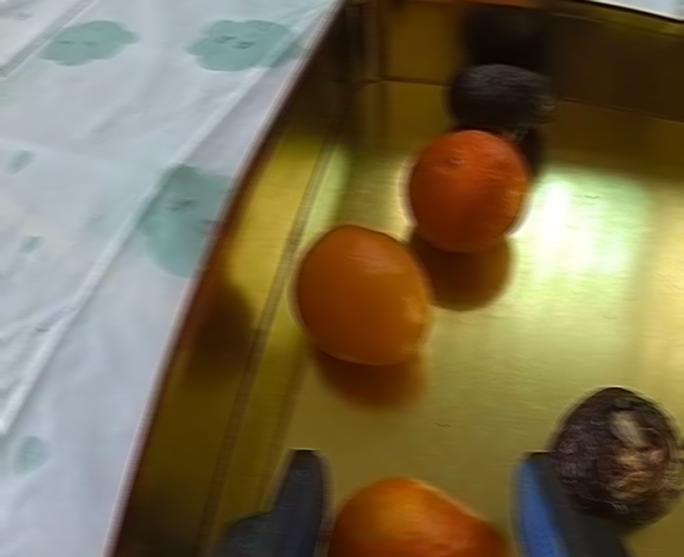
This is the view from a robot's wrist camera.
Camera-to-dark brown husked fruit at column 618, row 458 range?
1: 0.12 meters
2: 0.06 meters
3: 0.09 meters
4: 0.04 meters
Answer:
1
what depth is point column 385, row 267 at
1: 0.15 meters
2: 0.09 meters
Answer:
1
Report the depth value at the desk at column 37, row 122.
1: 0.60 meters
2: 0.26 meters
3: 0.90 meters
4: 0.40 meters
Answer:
2
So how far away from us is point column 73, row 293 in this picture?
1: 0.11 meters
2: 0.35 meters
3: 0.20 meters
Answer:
3
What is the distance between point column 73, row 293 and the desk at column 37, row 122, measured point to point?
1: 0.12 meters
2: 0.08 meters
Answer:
1
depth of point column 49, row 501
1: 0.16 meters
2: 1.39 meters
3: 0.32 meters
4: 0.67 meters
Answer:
1
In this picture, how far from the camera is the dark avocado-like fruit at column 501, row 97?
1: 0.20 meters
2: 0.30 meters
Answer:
1
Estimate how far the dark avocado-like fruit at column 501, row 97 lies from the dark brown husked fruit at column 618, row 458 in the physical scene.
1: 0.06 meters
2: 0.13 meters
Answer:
2
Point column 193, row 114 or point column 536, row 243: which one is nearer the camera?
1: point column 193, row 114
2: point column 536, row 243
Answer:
2
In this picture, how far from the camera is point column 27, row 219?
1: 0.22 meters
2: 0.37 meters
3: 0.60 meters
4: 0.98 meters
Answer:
1
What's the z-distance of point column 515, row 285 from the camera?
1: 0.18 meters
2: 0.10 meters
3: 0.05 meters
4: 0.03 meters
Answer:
1
